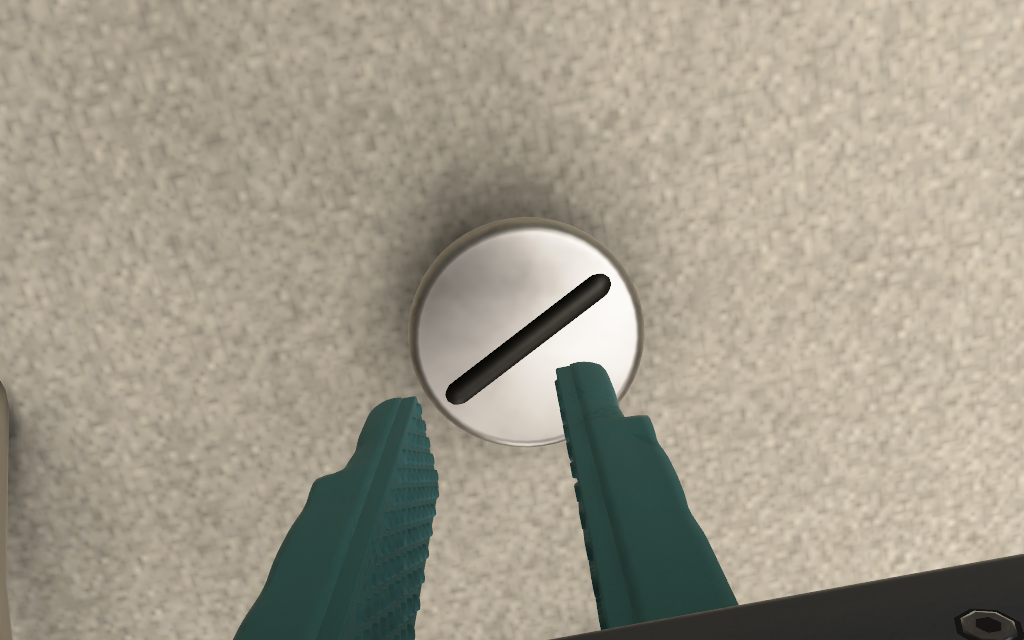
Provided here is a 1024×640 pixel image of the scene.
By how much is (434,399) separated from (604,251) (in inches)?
2.84

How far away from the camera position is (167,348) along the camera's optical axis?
0.951 ft

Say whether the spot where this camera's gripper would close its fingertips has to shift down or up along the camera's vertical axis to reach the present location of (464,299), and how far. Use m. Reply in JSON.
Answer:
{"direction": "up", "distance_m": 0.032}

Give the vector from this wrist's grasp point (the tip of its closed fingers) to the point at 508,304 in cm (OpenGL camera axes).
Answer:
(0.3, 3.0, -6.3)

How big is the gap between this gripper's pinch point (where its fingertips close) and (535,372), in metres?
0.070

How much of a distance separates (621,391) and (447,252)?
0.072m

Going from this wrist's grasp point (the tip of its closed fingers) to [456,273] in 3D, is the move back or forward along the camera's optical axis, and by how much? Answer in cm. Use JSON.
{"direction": "forward", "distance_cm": 6.0}

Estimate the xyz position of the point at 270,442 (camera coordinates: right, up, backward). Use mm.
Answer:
(-92, -47, -300)

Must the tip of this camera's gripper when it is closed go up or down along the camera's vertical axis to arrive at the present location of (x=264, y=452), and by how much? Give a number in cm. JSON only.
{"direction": "down", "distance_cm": 2.5}

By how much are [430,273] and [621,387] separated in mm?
71

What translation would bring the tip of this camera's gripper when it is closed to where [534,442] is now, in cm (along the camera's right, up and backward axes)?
(1.1, -1.5, -7.5)

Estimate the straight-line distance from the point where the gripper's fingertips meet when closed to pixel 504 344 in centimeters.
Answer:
6.8

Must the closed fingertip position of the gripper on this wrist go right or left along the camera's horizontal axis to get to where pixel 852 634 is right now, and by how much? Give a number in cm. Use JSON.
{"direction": "right", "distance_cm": 3.2}

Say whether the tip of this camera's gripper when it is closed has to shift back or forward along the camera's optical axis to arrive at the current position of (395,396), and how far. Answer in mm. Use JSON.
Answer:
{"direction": "forward", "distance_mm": 112}

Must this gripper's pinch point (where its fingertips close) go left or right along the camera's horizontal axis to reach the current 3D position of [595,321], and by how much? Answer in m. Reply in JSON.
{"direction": "right", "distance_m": 0.030}

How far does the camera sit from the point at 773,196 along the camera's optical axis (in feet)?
0.918

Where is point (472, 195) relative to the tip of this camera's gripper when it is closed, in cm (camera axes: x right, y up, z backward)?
(-1.0, 6.9, -9.4)

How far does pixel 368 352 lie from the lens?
292 millimetres

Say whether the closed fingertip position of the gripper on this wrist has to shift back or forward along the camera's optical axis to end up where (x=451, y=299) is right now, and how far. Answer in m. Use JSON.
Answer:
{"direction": "forward", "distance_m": 0.062}

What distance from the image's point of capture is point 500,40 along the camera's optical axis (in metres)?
0.265
